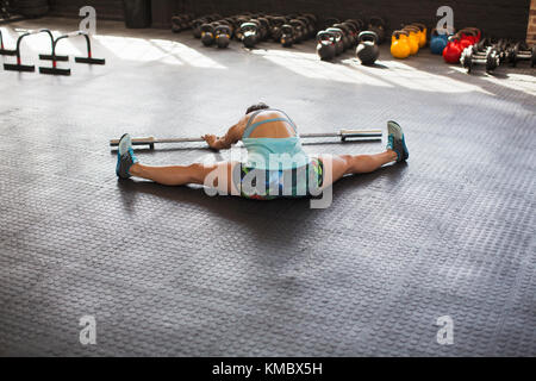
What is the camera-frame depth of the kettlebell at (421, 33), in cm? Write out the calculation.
Edge pixels: (416, 23), (424, 47)
Physical size across the view ≈ 26.0 cm
Size in the image = sqrt((424 - 416)^2 + (47 - 23)^2) = 25 px
Focal length ≈ 640 px
Depth = focal length * physical size / size in the image = 640 * 26.0 / 25 = 665.6 cm
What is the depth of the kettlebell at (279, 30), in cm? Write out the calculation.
Edge pixels: (279, 15), (275, 41)
Physical size across the view ≈ 28.3 cm
Size in the image = sqrt((279 - 275)^2 + (41 - 15)^2) = 26 px
Depth = focal length * physical size / size in the image = 640 * 28.3 / 26 = 696.6 cm
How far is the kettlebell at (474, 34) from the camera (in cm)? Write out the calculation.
Edge pixels: (472, 27), (478, 42)
Physical size across the view ≈ 16.1 cm
Size in the image = sqrt((478 - 472)^2 + (42 - 27)^2) = 16 px
Depth = focal length * physical size / size in the image = 640 * 16.1 / 16 = 644.0 cm
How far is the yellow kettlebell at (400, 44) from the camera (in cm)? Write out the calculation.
Edge pixels: (400, 30), (400, 59)
Physical size across the view ≈ 27.7 cm
Size in the image = 59 - 30 = 29 px
Depth = focal length * physical size / size in the image = 640 * 27.7 / 29 = 611.3 cm
